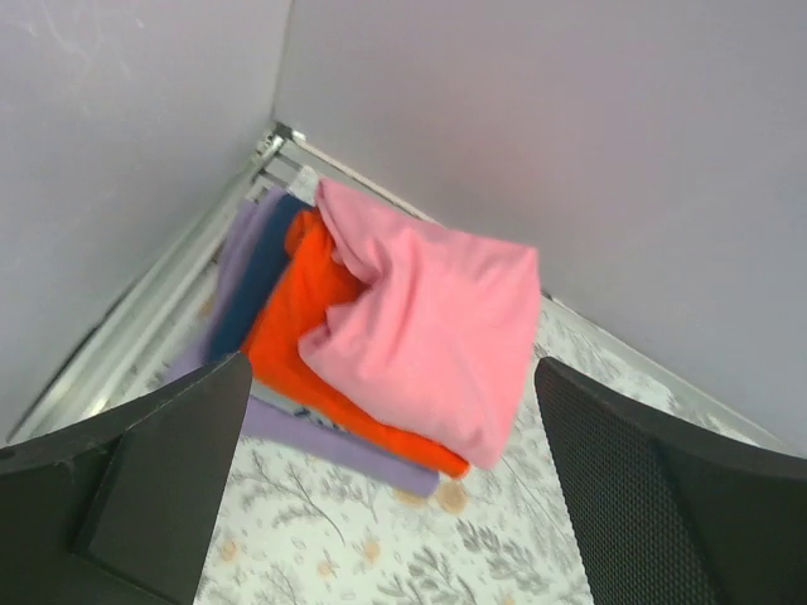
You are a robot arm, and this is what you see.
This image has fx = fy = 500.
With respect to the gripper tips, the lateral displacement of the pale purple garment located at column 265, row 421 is 105 millimetres to the left.
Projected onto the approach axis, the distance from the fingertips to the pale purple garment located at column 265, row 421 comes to 105 millimetres.
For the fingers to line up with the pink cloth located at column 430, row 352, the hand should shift 27 millimetres to the right.
